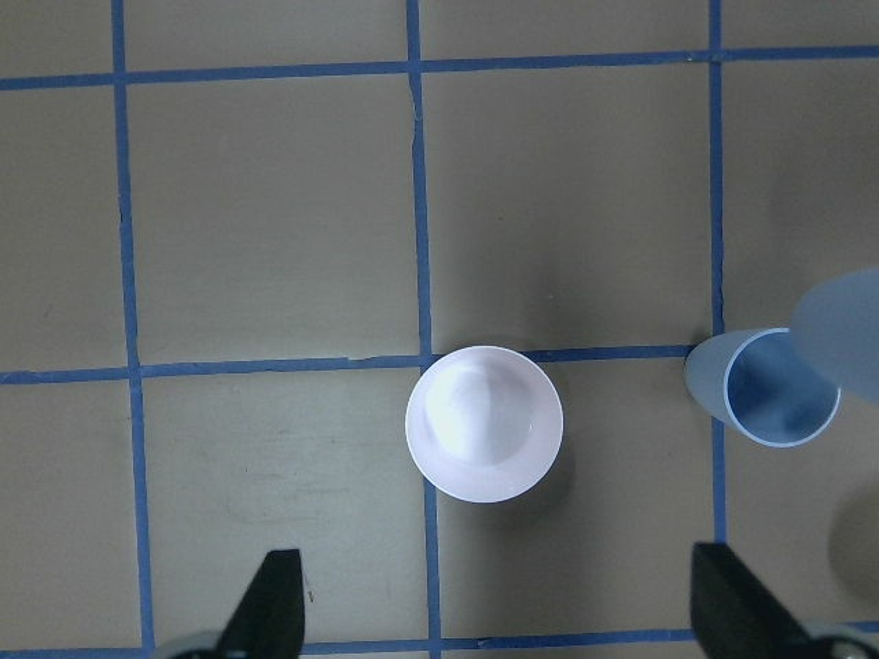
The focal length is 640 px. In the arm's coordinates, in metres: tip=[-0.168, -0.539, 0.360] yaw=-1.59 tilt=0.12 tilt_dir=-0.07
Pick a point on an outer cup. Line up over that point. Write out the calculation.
Outer cup: at (746, 376)
Where the gripper would land: (459, 406)
Error right in the picture ≈ 0.235 m
Error up in the picture ≈ 0.022 m
Picture right, in the arm's axes = (cos(yaw), sin(yaw)) = (cos(-1.59), sin(-1.59)) = (-0.019, -1.000)
Picture up, in the arm's axes = (-sin(yaw), cos(yaw)) = (1.000, -0.019)
Move = error right × picture right + error up × picture up = 0.235 × (-0.019, -1.000) + 0.022 × (1.000, -0.019) = (0.018, -0.235) m
Target = tip + move = (-0.168, -0.539) + (0.018, -0.235) = (-0.150, -0.774) m
Distance to move = √(0.018² + (-0.235)²) = 0.236 m
Lined up already (within 0.02 m)? 0.236 ≥ 0.02, so no
